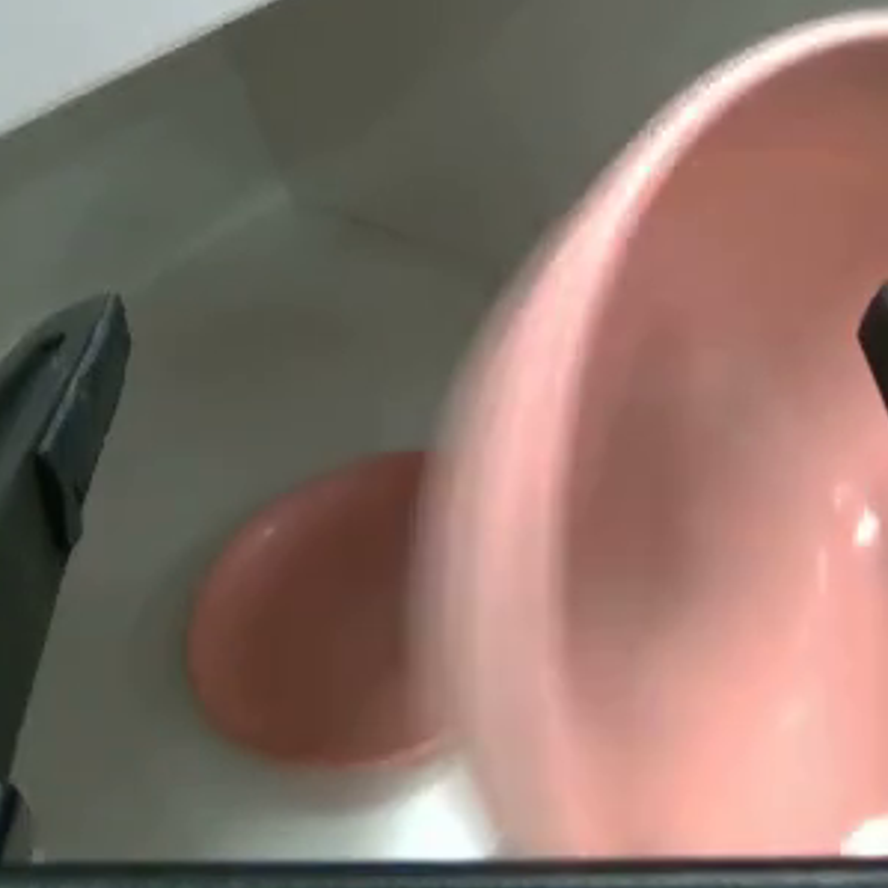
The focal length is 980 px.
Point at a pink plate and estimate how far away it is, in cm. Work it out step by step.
Pixel: (307, 693)
Opposite edges: (194, 619), (405, 608)
Apparent size = √((405 - 194)² + (619 - 608)²) = 211 px
Actual size ≈ 9.6 cm
Distance = focal length · actual size / apparent size = 980 · 9.6 / 211 = 44.6 cm
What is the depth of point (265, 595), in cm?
45.4
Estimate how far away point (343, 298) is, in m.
0.674
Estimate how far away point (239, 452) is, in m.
0.567
